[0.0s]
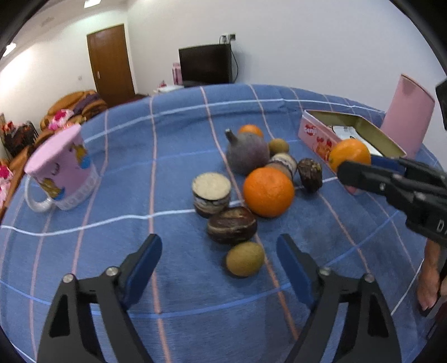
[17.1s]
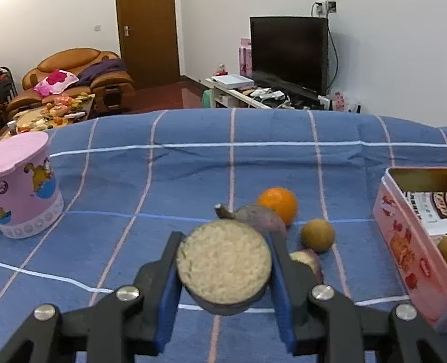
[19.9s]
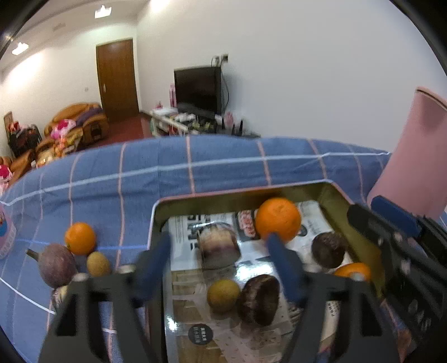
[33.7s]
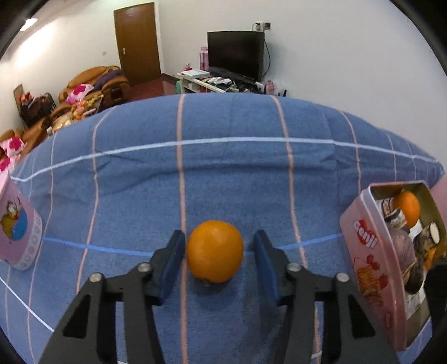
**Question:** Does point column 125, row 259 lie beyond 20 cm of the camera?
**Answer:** nope

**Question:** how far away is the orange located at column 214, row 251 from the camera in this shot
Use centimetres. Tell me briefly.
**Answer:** About 9.4 cm from the camera.

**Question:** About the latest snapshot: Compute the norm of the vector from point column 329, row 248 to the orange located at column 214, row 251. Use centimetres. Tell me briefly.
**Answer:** Around 10.2 cm.

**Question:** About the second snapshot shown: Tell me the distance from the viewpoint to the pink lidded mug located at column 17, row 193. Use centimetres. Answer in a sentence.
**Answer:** It's roughly 21.4 cm from the lens.

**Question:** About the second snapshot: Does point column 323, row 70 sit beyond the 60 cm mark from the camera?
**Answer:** yep

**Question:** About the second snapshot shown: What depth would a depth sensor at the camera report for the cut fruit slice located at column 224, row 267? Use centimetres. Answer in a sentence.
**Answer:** It's 9.5 cm away.

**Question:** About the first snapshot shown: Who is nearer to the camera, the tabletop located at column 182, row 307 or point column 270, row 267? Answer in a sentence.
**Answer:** It looks like the tabletop located at column 182, row 307 is nearer.

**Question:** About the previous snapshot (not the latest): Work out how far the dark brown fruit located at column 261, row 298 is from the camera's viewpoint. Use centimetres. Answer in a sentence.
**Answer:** I'd say 9.6 cm.

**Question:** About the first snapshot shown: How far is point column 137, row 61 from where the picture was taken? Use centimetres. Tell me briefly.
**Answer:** Looks like 260.3 cm.

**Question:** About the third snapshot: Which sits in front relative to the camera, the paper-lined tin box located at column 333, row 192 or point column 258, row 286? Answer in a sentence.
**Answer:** Point column 258, row 286 is nearer.

